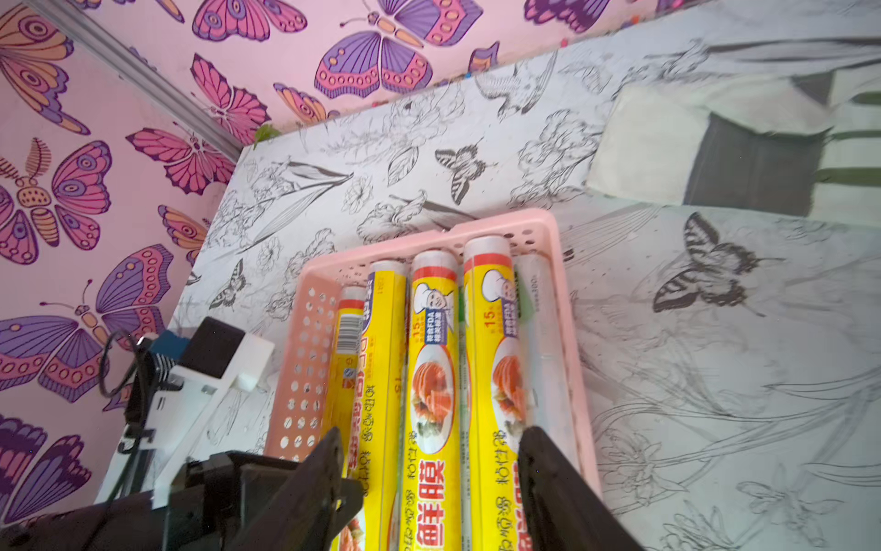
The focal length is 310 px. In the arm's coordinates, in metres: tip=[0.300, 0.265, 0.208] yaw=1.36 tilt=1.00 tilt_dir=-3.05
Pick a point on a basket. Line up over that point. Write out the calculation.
Basket: pixel (527, 226)
Spot straight below the gripper: (513, 445)
Gap right in the picture ≈ 0.027 m
Gap up in the picture ≈ 0.145 m
Picture right, in the arm's axes = (cos(yaw), sin(yaw)) = (cos(1.36), sin(1.36)) = (0.209, 0.978)
Picture up, in the arm's axes = (-sin(yaw), cos(yaw)) = (-0.978, 0.209)
Move = gap right * picture right + gap up * picture up = 0.027 * (0.209, 0.978) + 0.145 * (-0.978, 0.209) = (-0.136, 0.057) m
Goal = tip + move = (0.300, 0.265) + (-0.136, 0.057) = (0.164, 0.322) m
Length of the move = sqrt((-0.136)^2 + 0.057^2) = 0.147 m
Lined up before the move (within 0.02 m)? 0.147 >= 0.02, so no
